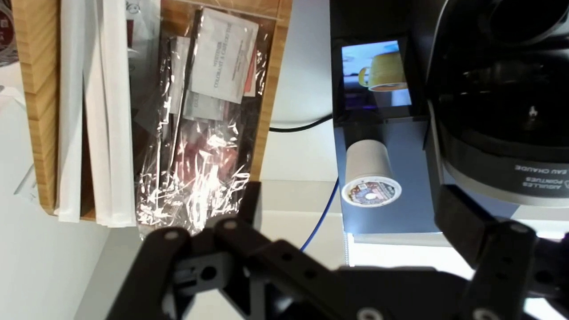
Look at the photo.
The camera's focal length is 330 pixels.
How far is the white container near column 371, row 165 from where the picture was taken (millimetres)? 270mm
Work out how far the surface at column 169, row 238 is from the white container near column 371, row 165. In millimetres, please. 199mm
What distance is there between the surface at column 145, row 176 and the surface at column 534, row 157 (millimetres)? 274mm
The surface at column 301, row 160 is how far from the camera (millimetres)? 860mm
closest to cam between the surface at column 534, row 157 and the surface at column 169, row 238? The surface at column 169, row 238
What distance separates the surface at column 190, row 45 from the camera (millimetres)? 253mm
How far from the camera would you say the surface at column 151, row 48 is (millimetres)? 277mm
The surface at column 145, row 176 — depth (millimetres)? 267mm
